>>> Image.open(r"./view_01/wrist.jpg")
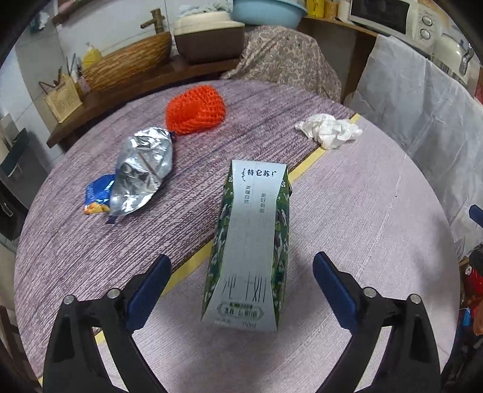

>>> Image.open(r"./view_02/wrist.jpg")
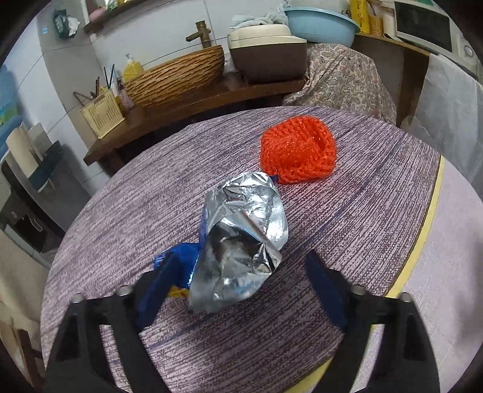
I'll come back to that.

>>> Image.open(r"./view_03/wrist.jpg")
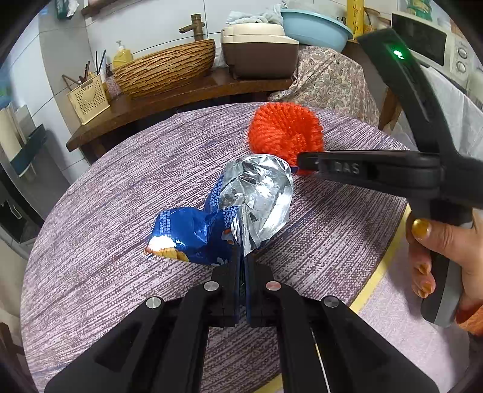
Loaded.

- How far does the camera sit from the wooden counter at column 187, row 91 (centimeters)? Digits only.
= 44.3
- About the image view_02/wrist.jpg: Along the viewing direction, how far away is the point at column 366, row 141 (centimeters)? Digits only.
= 21.9
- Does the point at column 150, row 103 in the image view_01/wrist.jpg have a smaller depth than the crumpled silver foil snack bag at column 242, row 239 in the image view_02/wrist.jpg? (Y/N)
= N.
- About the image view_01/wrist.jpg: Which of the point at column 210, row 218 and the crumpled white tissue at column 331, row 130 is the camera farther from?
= crumpled white tissue at column 331, row 130
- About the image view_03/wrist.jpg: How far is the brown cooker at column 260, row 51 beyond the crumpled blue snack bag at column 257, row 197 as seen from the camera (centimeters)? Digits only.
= 25.9
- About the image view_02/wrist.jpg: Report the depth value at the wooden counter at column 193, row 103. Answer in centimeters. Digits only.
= 45.8
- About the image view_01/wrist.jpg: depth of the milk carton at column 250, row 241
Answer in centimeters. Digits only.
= 10.8
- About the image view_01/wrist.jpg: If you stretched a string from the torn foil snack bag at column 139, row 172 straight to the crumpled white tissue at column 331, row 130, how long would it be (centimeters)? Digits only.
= 22.2
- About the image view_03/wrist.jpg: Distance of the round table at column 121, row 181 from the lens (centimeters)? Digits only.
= 20.9
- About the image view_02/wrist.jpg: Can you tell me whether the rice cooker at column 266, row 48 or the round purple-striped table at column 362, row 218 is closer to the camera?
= round purple-striped table
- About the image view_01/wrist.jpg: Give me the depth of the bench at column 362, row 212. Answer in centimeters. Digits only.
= 17.2
